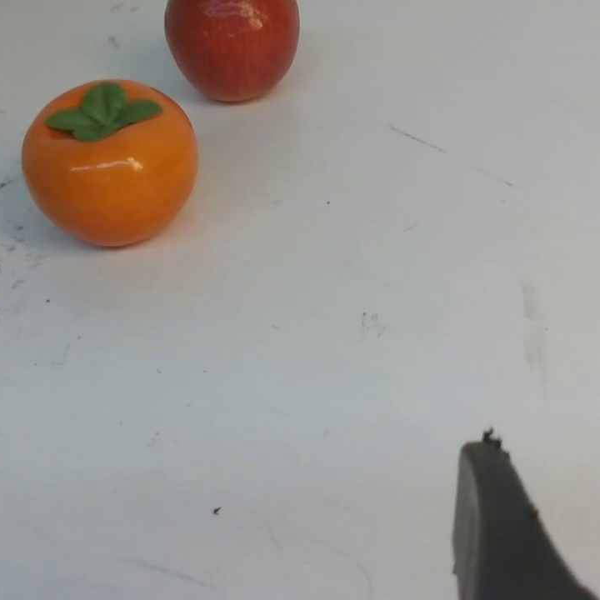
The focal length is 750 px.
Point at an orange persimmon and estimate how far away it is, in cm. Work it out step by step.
Location: (110, 142)
Edges: (33, 122), (186, 198)
Size in the image = √((186 - 33)² + (198 - 122)²) = 171 px
Real size ≈ 7.9 cm
Distance = focal length · real size / size in the image = 750 · 7.9 / 171 = 34.6 cm
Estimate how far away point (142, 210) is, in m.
0.344
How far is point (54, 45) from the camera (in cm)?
55.5
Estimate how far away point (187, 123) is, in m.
0.360
